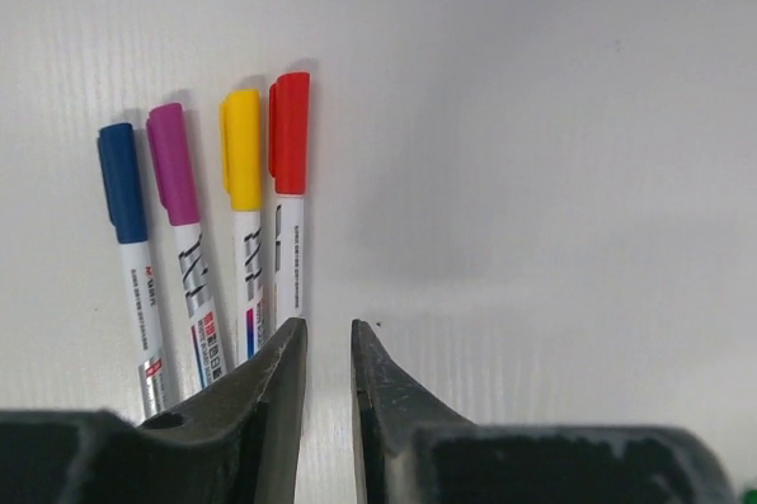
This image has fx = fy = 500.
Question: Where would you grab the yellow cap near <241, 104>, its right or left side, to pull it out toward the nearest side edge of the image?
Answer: Left.

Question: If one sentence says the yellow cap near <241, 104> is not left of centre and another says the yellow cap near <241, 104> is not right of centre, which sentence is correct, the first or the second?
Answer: The second.

